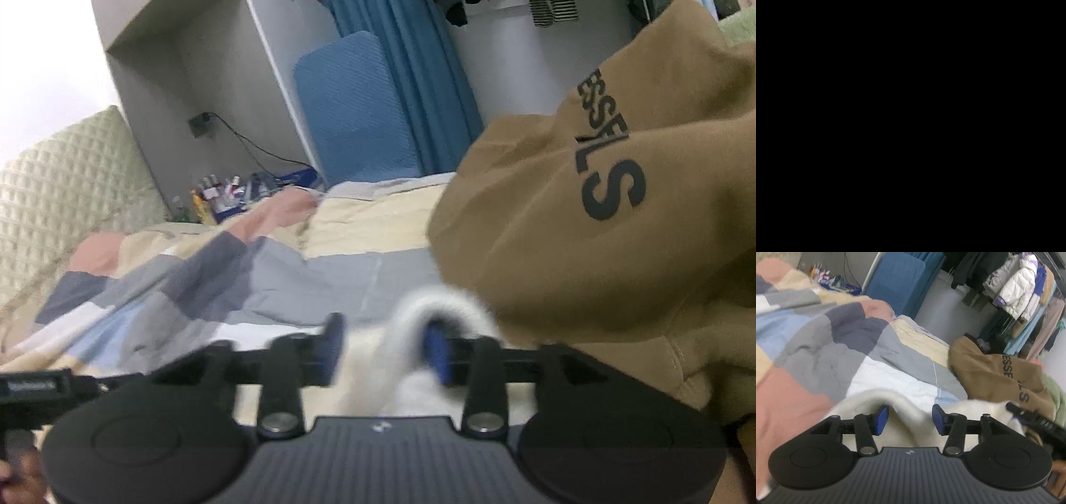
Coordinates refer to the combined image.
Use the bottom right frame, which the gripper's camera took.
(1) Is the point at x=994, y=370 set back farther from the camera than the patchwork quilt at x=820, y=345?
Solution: Yes.
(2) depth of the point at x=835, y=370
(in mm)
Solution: About 252 millimetres.
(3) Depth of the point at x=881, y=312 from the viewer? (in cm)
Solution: About 47.2 centimetres.
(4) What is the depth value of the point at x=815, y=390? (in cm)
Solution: About 19.4 centimetres.
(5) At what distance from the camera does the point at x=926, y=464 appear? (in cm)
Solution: About 5.1 centimetres.
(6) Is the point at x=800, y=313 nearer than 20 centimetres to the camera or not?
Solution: No.
